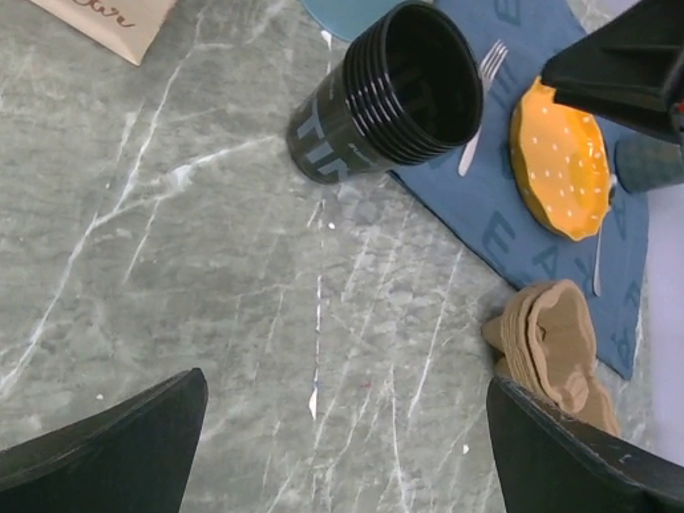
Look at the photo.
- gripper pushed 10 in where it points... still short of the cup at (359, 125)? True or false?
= False.
